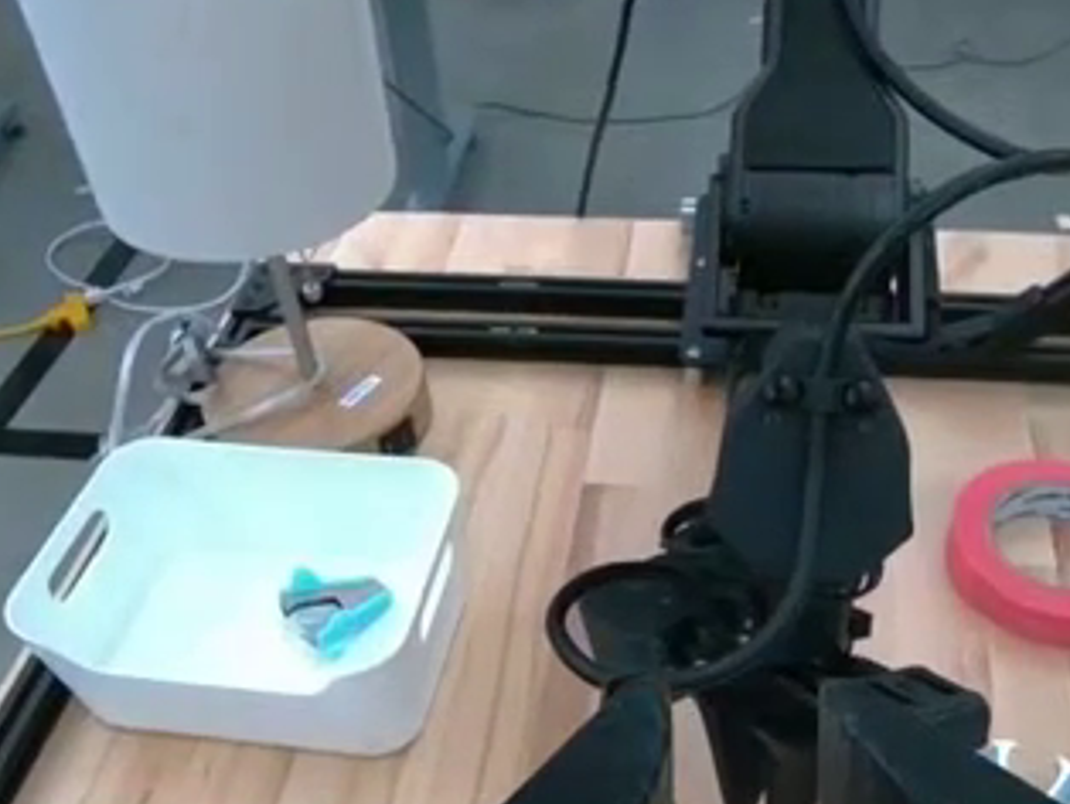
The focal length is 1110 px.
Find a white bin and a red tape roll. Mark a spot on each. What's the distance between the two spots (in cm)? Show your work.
White bin: at (144, 614), depth ≈ 59.6 cm
Red tape roll: at (1054, 488), depth ≈ 64.1 cm
Gap across the image ≈ 51.4 cm
Depth gap = 64.1 − 59.6 = 4.5 cm
Distance = √(gap across the image² + depth gap²) = √(51.4² + 4.5²) = 51.6 cm
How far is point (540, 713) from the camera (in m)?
0.565
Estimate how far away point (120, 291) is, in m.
2.321
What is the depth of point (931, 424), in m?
0.712
